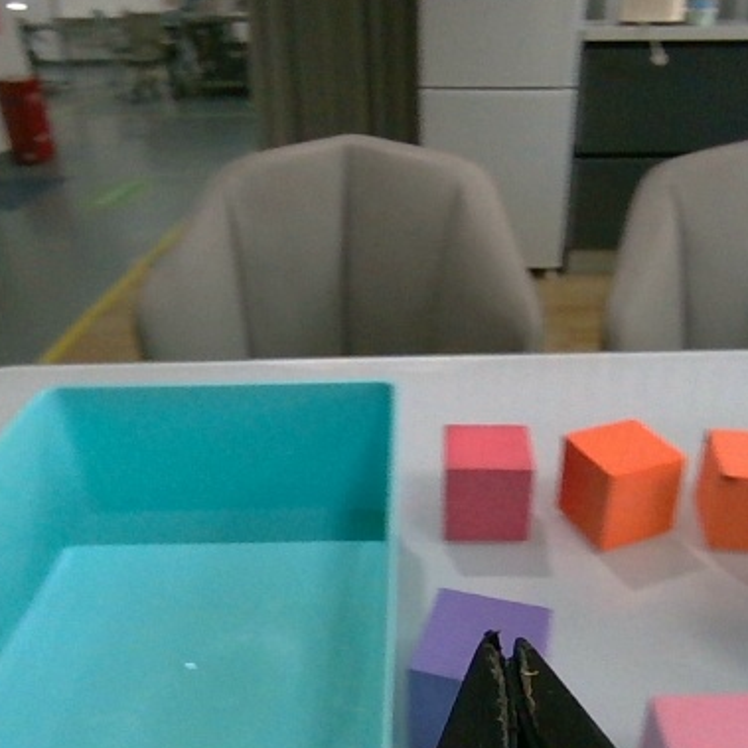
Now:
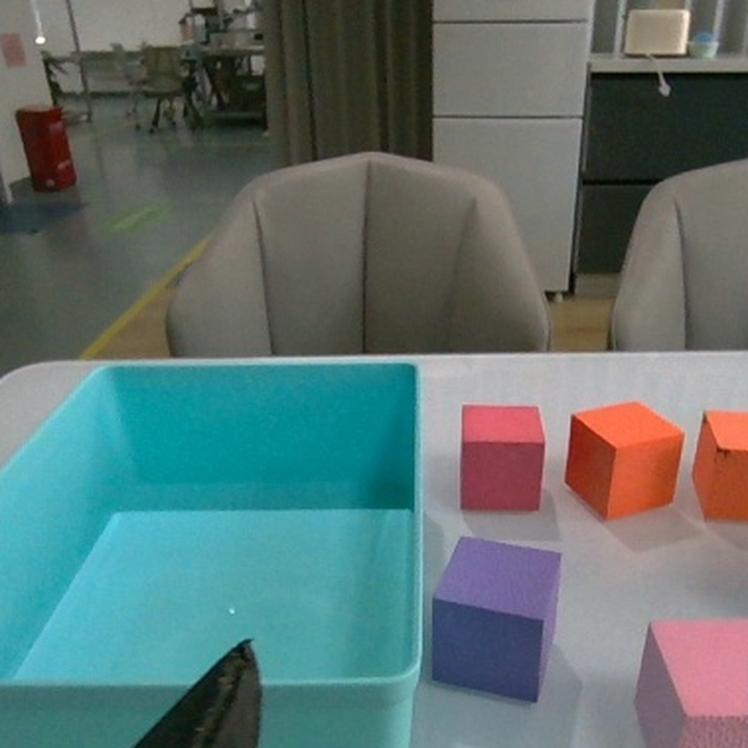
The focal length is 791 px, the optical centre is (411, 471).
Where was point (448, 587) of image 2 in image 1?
[427, 653]
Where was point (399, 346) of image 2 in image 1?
[382, 340]
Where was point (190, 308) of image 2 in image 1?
[160, 305]
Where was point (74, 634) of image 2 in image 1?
[13, 695]
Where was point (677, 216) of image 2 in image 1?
[676, 203]
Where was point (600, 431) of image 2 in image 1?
[595, 456]
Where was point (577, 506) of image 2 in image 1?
[570, 534]
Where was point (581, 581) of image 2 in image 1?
[573, 625]
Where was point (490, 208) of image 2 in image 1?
[477, 195]
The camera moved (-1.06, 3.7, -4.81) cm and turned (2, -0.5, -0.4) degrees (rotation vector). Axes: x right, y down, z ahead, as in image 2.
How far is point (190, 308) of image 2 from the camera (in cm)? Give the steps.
In image 1: (160, 305)
Lens distortion: small
Corrected for the turn = (160, 305) rotated by (-2, 0.5, 0.4) degrees = (170, 332)
Parallax in y = 332 - 308 = 24 px
Pixels from centre = 332 - 471 = -139 px
Depth = (focal length * move down - pixels from centre * move ahead) / parallax = (791 * 3.7 - (-139) * (-4.81)) / 24 = (2926.7 - 668.59) / 24 = 2258.11 / 24 = 94.1 cm
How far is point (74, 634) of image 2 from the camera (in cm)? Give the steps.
In image 1: (13, 695)
Lens distortion: small
Corrected for the turn = (13, 695) rotated by (-2, 0.5, 0.4) degrees = (16, 721)
Parallax in y = 721 - 634 = 87 px
Pixels from centre = 721 - 471 = 250 px
Depth = (focal length * move down - pixels from centre * move ahead) / parallax = (791 * 3.7 - 250 * (-4.81)) / 87 = (2926.7 - (-1202.5)) / 87 = 4129.2 / 87 = 47.5 cm
